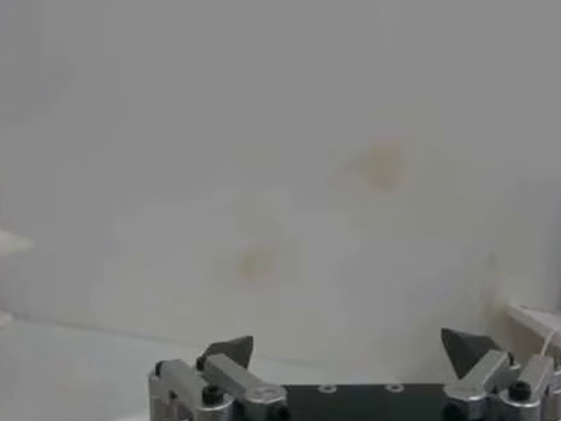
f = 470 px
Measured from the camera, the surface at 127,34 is 0.687 metres away.
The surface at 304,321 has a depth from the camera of 0.711 metres.
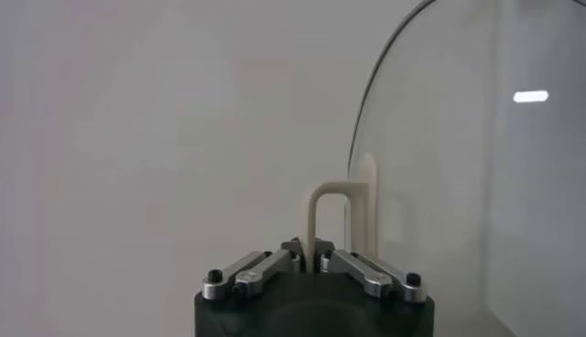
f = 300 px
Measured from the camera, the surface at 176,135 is 0.591 metres away.
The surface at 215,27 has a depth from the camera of 0.551 metres.
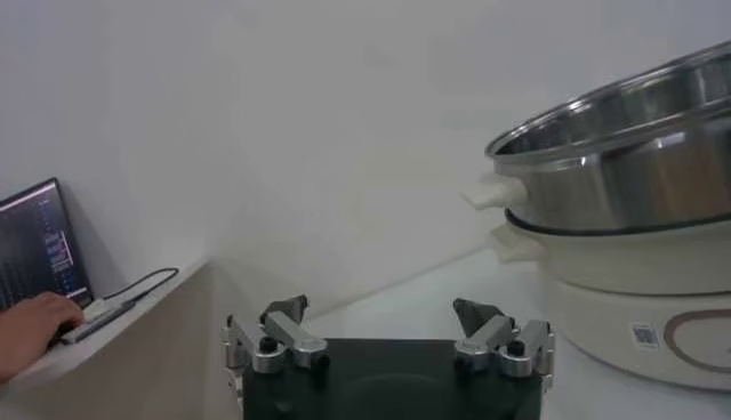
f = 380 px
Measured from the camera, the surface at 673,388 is 0.308 metres away.
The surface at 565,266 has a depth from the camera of 0.331 metres.
